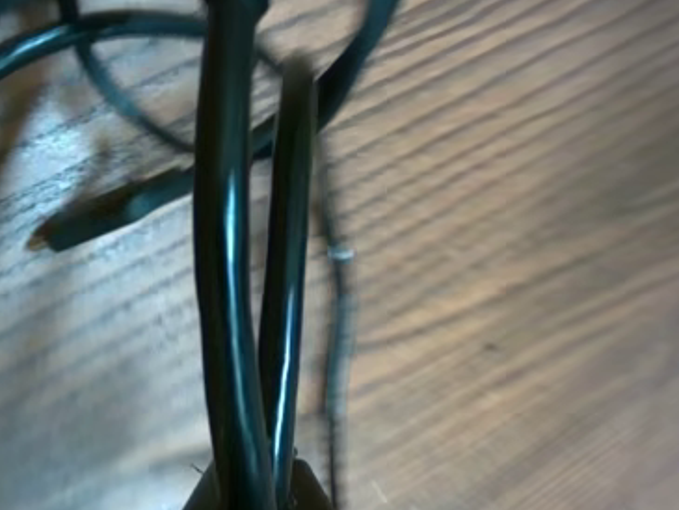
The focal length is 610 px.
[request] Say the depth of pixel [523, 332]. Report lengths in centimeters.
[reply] Close to 22.8 centimeters.
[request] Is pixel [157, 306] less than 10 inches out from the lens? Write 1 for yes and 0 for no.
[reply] 1
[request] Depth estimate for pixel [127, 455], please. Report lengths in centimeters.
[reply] Looks like 14.8 centimeters.
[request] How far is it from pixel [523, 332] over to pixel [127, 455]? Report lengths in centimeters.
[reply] Approximately 14.6 centimeters.
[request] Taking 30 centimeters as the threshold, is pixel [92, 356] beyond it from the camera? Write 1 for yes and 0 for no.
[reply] 0
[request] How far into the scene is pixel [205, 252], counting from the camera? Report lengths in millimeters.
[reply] 67 millimeters from the camera.
